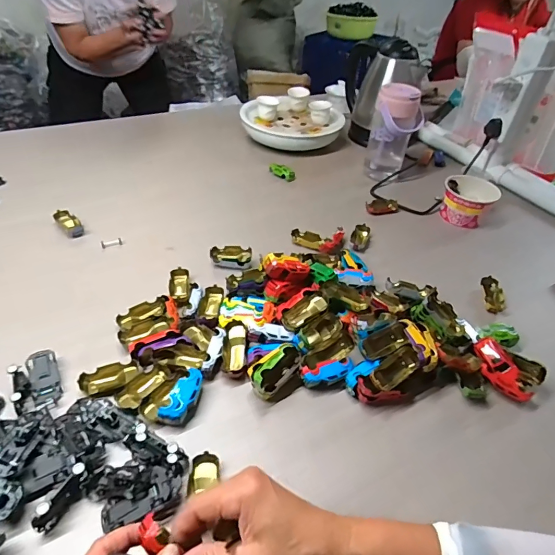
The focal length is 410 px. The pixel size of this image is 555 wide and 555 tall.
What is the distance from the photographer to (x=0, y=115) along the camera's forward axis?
6.217 ft

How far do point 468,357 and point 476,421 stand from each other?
7.9cm

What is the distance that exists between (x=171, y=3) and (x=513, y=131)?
1178 mm

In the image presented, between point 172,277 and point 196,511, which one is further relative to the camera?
point 172,277

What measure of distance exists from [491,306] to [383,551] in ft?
1.38

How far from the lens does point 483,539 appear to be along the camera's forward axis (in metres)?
0.30

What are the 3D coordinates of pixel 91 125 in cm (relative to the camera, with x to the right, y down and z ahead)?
(-47.2, -38.5, 103.7)

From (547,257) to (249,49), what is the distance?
80.25 inches

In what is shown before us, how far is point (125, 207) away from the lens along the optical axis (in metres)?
0.74

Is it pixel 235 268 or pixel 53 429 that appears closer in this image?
pixel 53 429

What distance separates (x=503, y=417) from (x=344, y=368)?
0.20 metres

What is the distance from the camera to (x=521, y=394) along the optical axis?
47.2 centimetres

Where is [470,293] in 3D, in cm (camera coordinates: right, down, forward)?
(29.5, 2.5, 62.7)

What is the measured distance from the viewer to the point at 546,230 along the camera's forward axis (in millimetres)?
751

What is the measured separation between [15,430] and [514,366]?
1.772 feet

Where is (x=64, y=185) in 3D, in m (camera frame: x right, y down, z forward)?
(-0.410, -0.176, 0.788)

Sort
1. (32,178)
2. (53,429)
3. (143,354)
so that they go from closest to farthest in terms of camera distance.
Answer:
(53,429)
(143,354)
(32,178)

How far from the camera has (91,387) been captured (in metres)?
0.47

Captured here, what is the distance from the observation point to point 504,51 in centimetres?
87.9

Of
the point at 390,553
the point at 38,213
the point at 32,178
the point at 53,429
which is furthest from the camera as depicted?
the point at 32,178

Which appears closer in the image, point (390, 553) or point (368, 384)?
point (390, 553)

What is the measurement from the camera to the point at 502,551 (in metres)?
0.30

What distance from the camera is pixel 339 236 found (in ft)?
2.26
